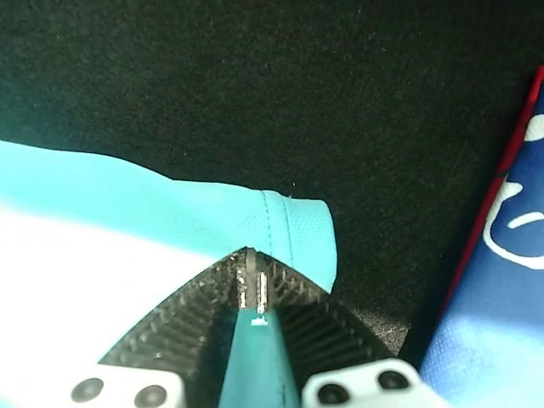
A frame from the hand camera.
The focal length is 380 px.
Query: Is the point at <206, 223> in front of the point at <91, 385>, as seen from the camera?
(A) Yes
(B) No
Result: B
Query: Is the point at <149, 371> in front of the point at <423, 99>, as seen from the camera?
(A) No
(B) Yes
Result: B
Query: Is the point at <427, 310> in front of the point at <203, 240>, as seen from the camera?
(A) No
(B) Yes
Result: A
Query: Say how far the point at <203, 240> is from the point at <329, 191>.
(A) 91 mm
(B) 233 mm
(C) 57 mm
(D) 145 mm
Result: C
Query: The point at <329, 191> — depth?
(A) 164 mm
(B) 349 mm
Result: A
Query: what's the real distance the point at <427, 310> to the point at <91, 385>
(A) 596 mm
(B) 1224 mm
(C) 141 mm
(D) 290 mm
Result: C
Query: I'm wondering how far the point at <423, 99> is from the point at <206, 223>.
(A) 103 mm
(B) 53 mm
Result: A
